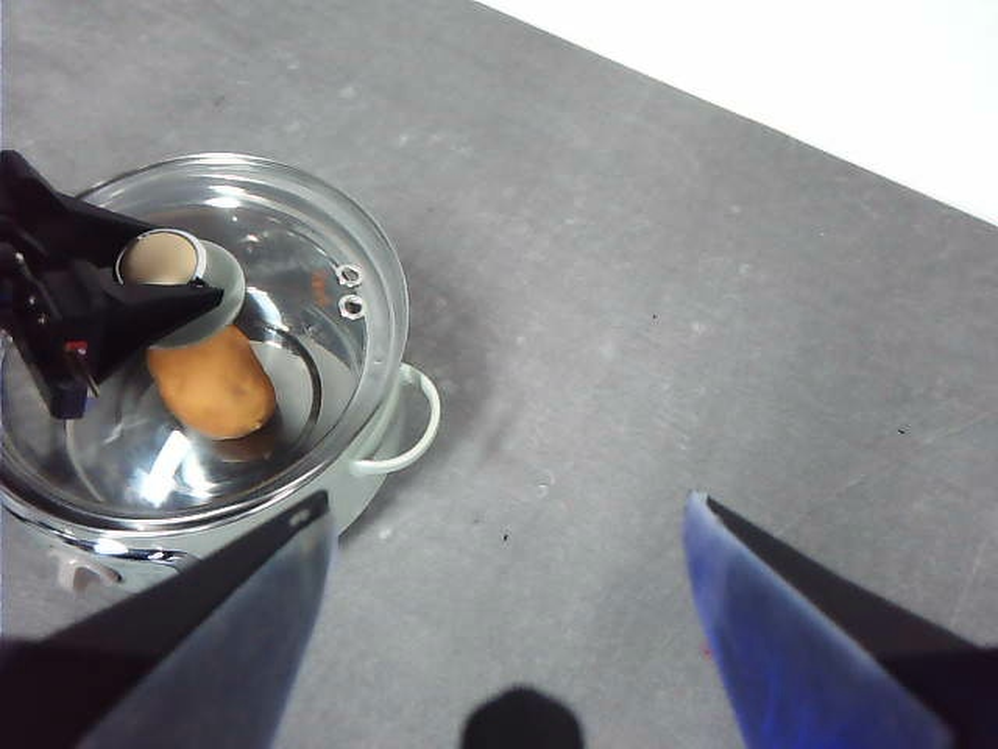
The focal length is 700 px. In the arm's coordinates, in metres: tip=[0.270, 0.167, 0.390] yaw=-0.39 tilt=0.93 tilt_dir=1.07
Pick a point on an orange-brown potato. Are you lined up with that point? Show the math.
Orange-brown potato: pixel (212, 387)
Spot straight below the gripper: (415, 715)
Error right in the picture ≈ -0.139 m
Error up in the picture ≈ 0.164 m
Picture right, in the arm's axes = (cos(yaw), sin(yaw)) = (cos(-0.39), sin(-0.39)) = (0.925, -0.380)
Picture up, in the arm's axes = (-sin(yaw), cos(yaw)) = (0.380, 0.925)
Move = error right × picture right + error up × picture up = -0.139 × (0.925, -0.380) + 0.164 × (0.380, 0.925) = (-0.066, 0.205) m
New position = tip + move = (0.270, 0.167) + (-0.066, 0.205) = (0.204, 0.372) m
Length of the move = √((-0.066)² + 0.205²) = 0.215 m
Lined up (within 0.02 m)? 0.215 ≥ 0.02, so no
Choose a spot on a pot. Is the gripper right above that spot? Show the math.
Pot: pixel (353, 481)
Spot straight below the gripper: (415, 715)
Error right in the picture ≈ -0.050 m
Error up in the picture ≈ 0.114 m
Picture right, in the arm's axes = (cos(yaw), sin(yaw)) = (cos(-0.39), sin(-0.39)) = (0.925, -0.380)
Picture up, in the arm's axes = (-sin(yaw), cos(yaw)) = (0.380, 0.925)
Move = error right × picture right + error up × picture up = -0.050 × (0.925, -0.380) + 0.114 × (0.380, 0.925) = (-0.003, 0.124) m
New position = tip + move = (0.270, 0.167) + (-0.003, 0.124) = (0.267, 0.291) m
Length of the move = √((-0.003)² + 0.124²) = 0.124 m
Lined up (within 0.02 m)? 0.124 ≥ 0.02, so no
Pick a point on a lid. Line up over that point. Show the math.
Lid: pixel (283, 234)
Spot straight below the gripper: (415, 715)
Error right in the picture ≈ -0.111 m
Error up in the picture ≈ 0.262 m
Picture right, in the arm's axes = (cos(yaw), sin(yaw)) = (cos(-0.39), sin(-0.39)) = (0.925, -0.380)
Picture up, in the arm's axes = (-sin(yaw), cos(yaw)) = (0.380, 0.925)
Move = error right × picture right + error up × picture up = -0.111 × (0.925, -0.380) + 0.262 × (0.380, 0.925) = (-0.003, 0.285) m
New position = tip + move = (0.270, 0.167) + (-0.003, 0.285) = (0.267, 0.452) m
Length of the move = √((-0.003)² + 0.285²) = 0.285 m
Already lined up (within 0.02 m)? 0.285 ≥ 0.02, so no
